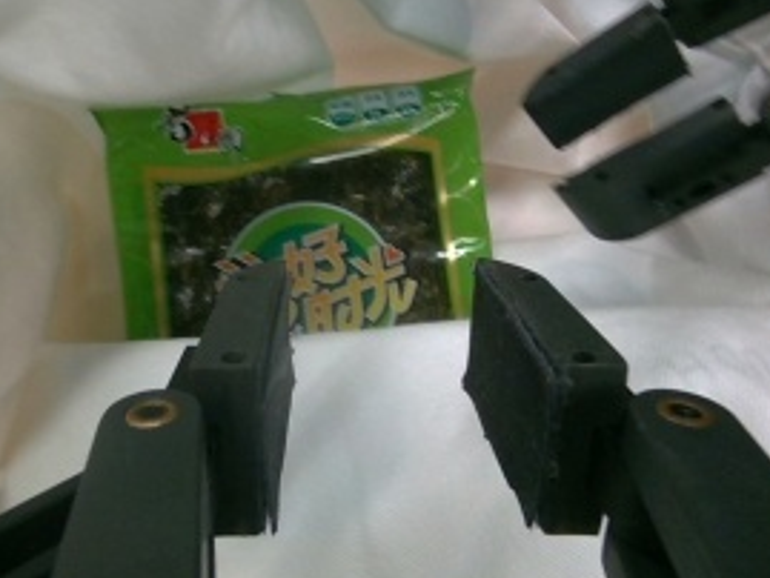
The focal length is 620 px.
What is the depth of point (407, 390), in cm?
14.0
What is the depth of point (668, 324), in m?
0.146
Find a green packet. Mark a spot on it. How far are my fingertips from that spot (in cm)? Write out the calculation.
Where the fingertips would meet: pixel (373, 313), depth ≈ 11.4 cm
Green packet: pixel (322, 178), depth ≈ 18.0 cm
Forward = object depth - fingertip depth = 18.0 - 11.4 = 6.6 cm
Right of the fingertips ≈ -0.9 cm
Down from the fingertips ≈ -3.5 cm
Distance = sqrt(forward^2 + right^2 + down^2) = sqrt(6.6^2 + (-0.9)^2 + (-3.5)^2) = 7.5 cm
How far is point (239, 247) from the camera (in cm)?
17.7
